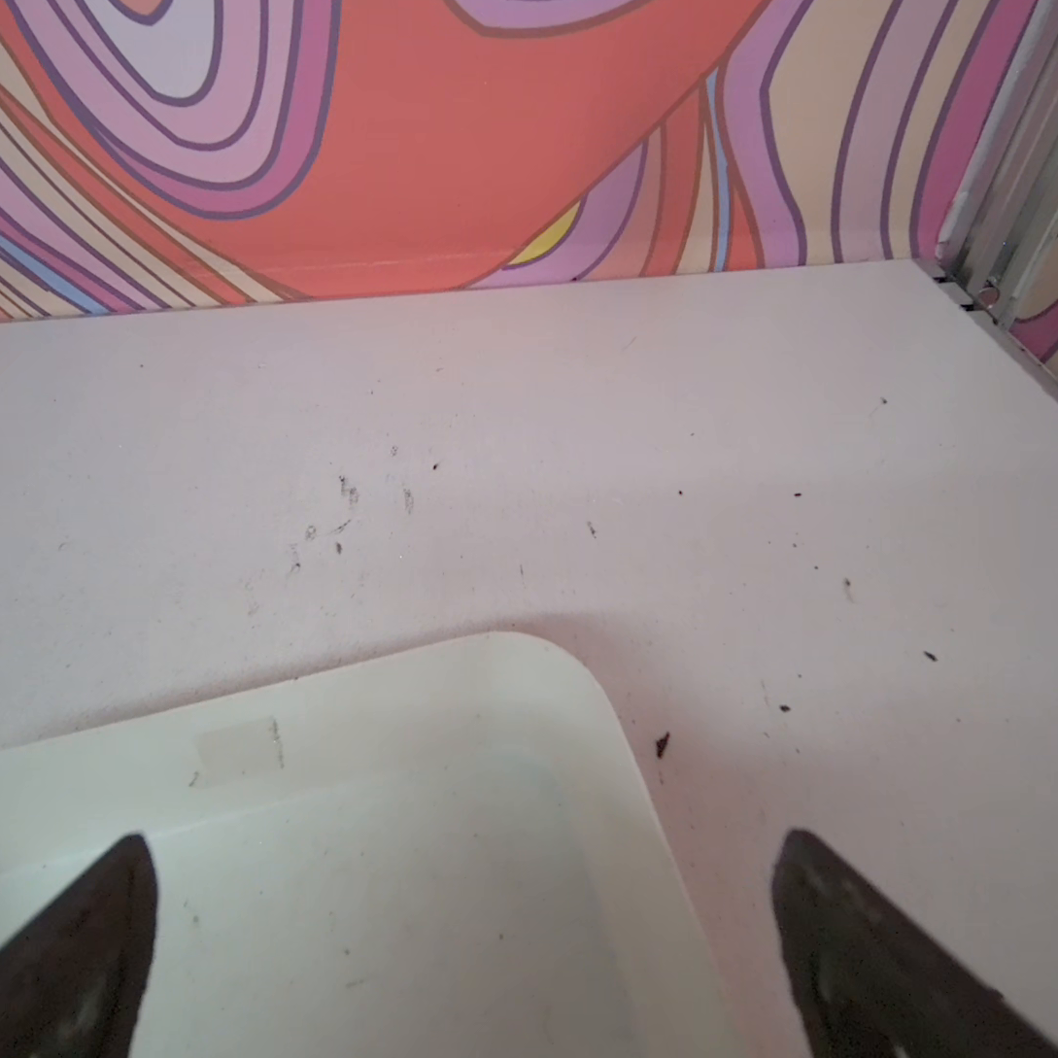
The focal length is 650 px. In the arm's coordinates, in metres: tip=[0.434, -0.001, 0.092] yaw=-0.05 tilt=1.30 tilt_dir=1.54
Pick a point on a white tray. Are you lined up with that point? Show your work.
White tray: pixel (429, 913)
Where the gripper would land if lowered straight down: (479, 1013)
Gap right in the picture ≈ -0.011 m
Gap up in the picture ≈ 0.019 m
Picture right, in the arm's axes = (cos(yaw), sin(yaw)) = (cos(-0.05), sin(-0.05)) = (0.999, -0.050)
Picture up, in the arm's axes = (-sin(yaw), cos(yaw)) = (0.050, 0.999)
Move = gap right · picture right + gap up · picture up = -0.011 · (0.999, -0.050) + 0.019 · (0.050, 0.999) = (-0.010, 0.020) m
Target = tip + move = (0.434, -0.001) + (-0.010, 0.020) = (0.424, 0.019) m
Length of the move = √((-0.010)² + 0.020²) = 0.022 m
Lined up (within 0.02 m)? 0.022 ≥ 0.02, so no
